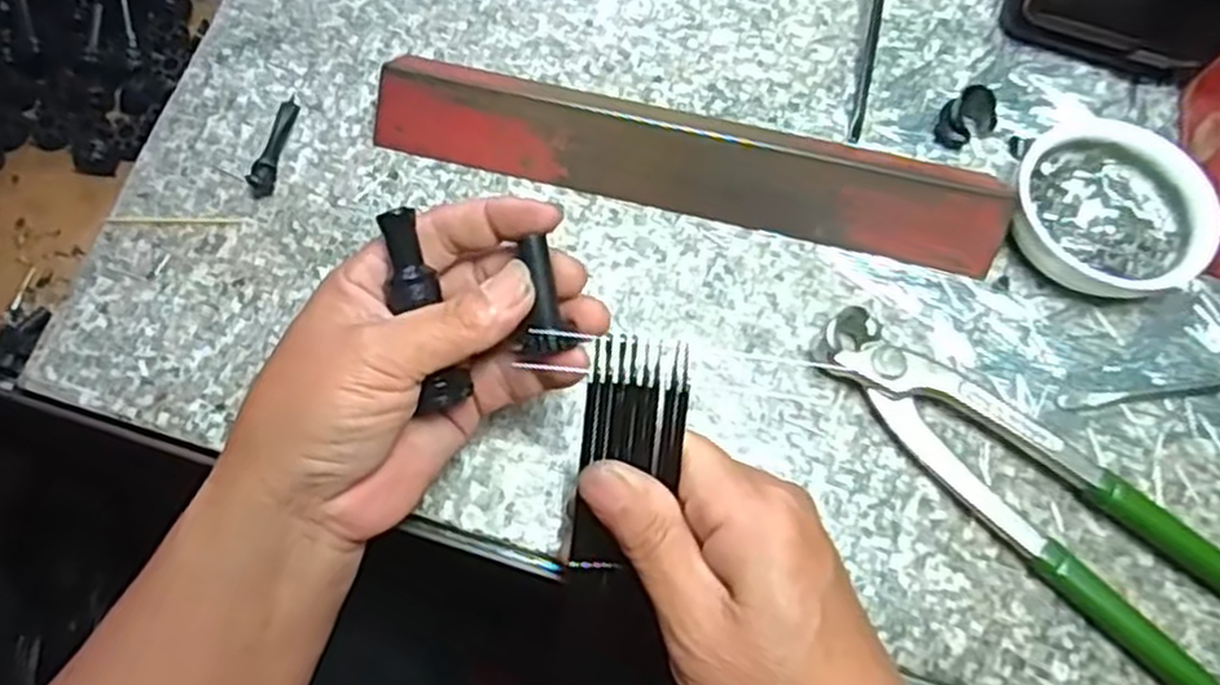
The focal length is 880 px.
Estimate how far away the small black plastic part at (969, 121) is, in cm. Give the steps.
Edges: (965, 87), (965, 145)
Real span ≈ 2.5 cm
Apparent span = 145 - 87 = 58 px
Distance = focal length · real span / apparent span = 880 · 2.5 / 58 = 37.9 cm
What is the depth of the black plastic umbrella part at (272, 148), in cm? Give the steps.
Edges: (287, 99), (255, 199)
Real span ≈ 4.5 cm
Apparent span = √((287 - 255)² + (199 - 99)²) = 105 px
Distance = focal length · real span / apparent span = 880 · 4.5 / 105 = 37.7 cm
